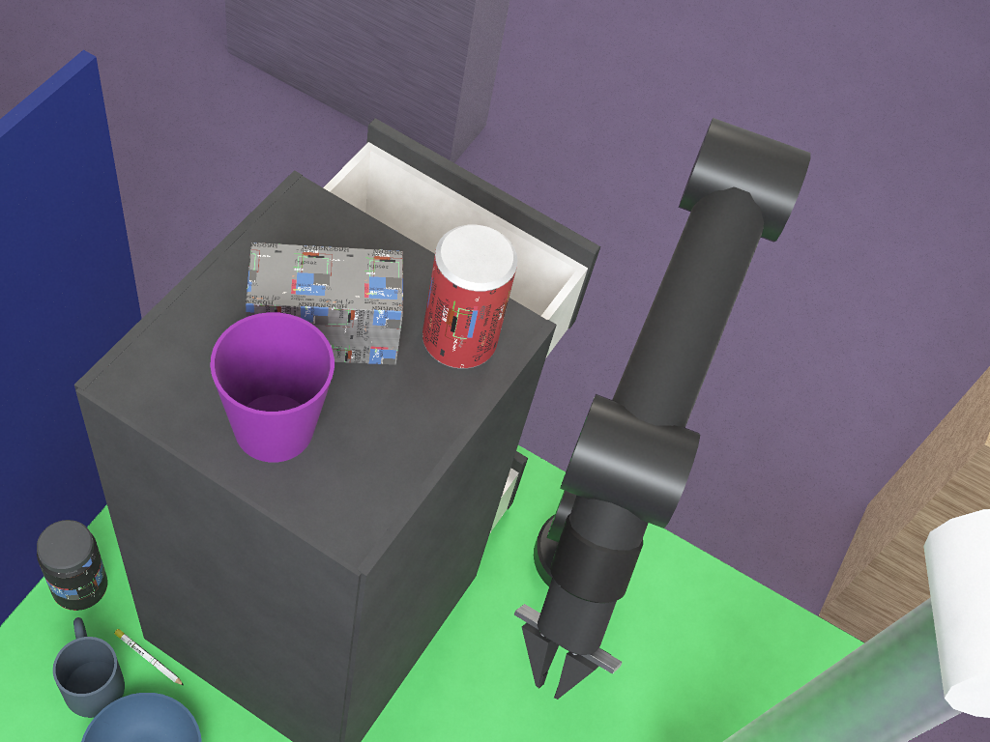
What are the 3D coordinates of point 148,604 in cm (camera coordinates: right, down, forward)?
(-37.9, 25.5, 135.1)

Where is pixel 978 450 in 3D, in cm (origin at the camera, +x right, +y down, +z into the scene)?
(75.2, 12.4, 192.0)

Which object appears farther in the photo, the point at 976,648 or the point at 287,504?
the point at 287,504

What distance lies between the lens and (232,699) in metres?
1.447

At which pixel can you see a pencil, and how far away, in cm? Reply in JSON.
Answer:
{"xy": [148, 656], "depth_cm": 145.7}

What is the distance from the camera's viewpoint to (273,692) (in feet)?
4.353

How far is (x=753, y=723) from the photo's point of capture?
1182 mm

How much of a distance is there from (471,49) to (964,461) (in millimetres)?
1373

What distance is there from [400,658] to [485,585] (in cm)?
23.1

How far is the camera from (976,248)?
10.225 ft

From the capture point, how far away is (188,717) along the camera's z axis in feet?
4.583

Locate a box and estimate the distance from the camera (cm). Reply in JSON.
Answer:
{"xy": [334, 295], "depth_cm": 99.1}

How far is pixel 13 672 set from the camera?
143.2 centimetres

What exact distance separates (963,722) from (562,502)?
54.35 inches

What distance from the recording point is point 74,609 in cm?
147.2

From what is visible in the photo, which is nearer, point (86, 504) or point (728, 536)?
point (86, 504)

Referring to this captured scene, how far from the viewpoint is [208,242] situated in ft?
9.168

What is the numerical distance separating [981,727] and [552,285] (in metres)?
1.693

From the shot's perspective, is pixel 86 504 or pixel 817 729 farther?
pixel 86 504
